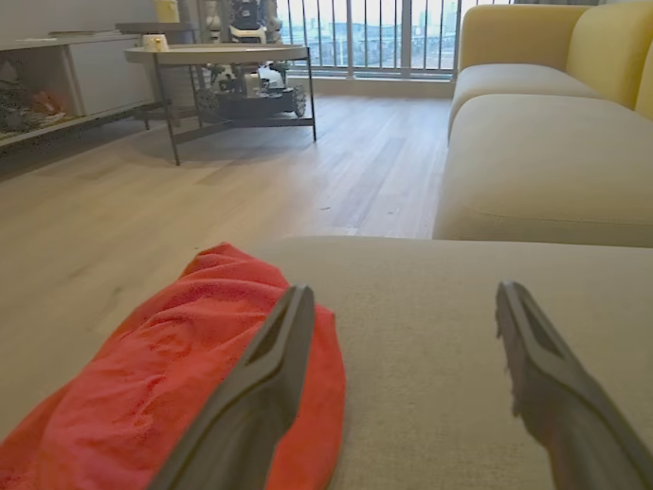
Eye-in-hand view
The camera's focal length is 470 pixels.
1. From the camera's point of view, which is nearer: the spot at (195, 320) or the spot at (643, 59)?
the spot at (195, 320)
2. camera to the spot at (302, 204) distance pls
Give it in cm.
150.0 cm
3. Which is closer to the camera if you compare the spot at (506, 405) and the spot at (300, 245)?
the spot at (506, 405)
